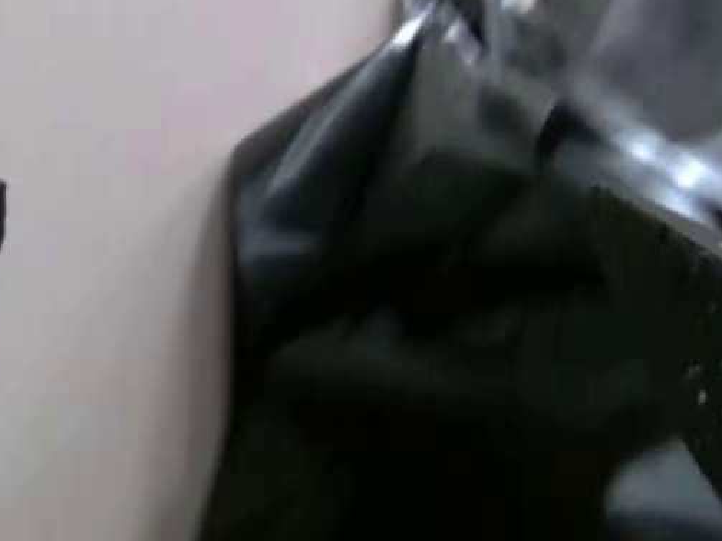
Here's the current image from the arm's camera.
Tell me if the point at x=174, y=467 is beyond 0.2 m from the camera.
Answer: Yes
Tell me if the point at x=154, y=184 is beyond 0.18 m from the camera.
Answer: Yes
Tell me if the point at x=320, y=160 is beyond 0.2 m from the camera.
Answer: Yes
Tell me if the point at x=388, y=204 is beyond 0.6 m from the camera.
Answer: No
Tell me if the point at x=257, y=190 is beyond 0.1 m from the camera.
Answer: Yes
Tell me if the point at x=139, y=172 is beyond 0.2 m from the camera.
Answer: Yes
